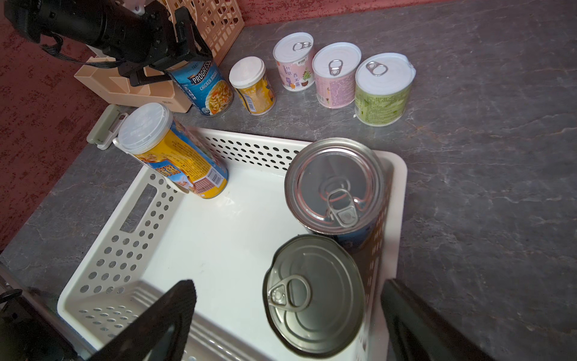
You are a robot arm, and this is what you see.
the yellow can at pixel (247,77)_width: 2.3 inches
3D dist the yellow can at pixel (247,77) to the basket at pixel (171,236): 10.9 inches
